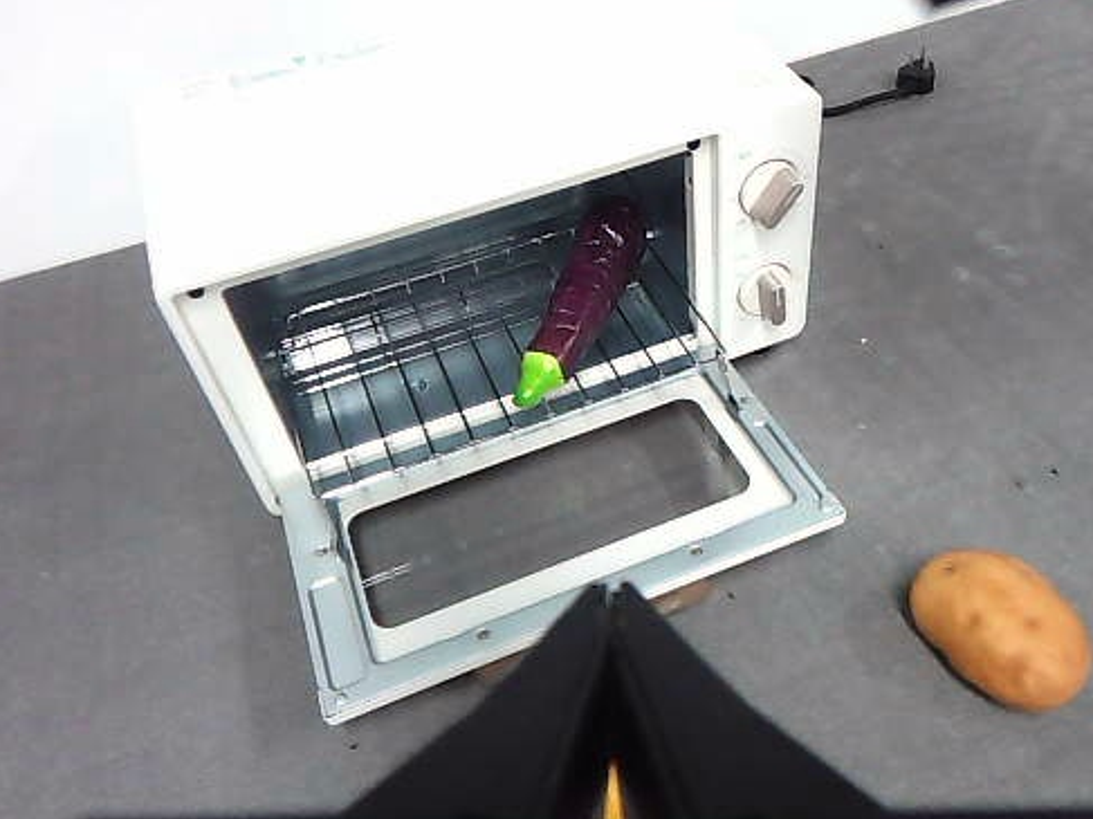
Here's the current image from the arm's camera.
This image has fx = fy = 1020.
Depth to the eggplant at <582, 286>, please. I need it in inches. 24.1 in
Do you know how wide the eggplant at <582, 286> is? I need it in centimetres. 3.7 cm
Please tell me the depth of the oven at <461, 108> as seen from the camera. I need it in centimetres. 57.1 cm
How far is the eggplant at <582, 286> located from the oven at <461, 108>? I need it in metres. 0.122 m
